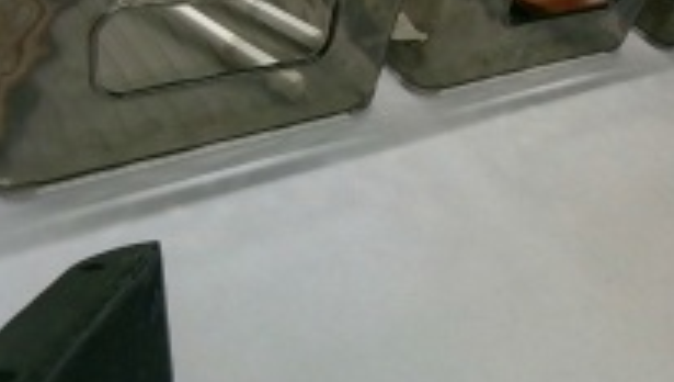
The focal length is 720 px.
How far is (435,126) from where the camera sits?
11.87 inches

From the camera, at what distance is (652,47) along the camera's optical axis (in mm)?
400

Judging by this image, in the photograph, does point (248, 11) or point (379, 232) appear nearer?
point (379, 232)

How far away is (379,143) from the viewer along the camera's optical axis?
0.286 m

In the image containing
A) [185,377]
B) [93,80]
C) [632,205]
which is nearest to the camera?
[185,377]

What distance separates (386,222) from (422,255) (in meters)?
0.018

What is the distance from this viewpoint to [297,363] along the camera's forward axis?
0.671 feet

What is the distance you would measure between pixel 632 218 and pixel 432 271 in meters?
0.099

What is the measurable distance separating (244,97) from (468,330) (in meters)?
0.111

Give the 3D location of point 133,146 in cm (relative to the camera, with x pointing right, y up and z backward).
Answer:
(-6.7, 1.4, -24.1)

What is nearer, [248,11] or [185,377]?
[185,377]

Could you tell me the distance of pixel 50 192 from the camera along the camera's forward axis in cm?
23.3

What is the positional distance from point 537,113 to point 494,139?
3.5 cm

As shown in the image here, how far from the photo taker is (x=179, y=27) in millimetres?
307

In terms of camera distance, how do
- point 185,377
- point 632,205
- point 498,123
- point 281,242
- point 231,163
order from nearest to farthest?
point 185,377, point 281,242, point 231,163, point 632,205, point 498,123

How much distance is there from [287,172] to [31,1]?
0.341 feet

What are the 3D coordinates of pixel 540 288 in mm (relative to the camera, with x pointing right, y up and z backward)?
(72, -34, -246)

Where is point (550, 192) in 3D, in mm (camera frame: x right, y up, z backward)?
(87, -1, -286)

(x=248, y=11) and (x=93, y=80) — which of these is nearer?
(x=93, y=80)

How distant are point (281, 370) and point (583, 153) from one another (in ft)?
0.588

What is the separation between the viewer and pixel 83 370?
6.9cm

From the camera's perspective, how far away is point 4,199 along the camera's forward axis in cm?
22.7

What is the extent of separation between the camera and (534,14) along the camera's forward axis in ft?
1.067
